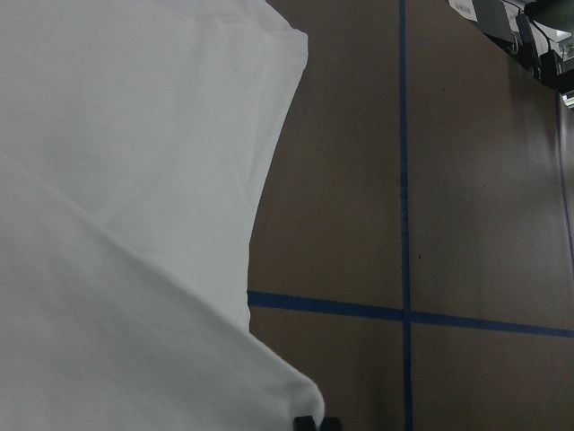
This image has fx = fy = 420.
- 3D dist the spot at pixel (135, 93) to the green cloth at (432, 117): not in the image
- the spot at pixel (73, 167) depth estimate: 23 centimeters
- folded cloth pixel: (269, 376)
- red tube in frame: N
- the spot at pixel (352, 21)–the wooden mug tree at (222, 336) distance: not in view
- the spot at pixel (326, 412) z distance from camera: 30 centimeters
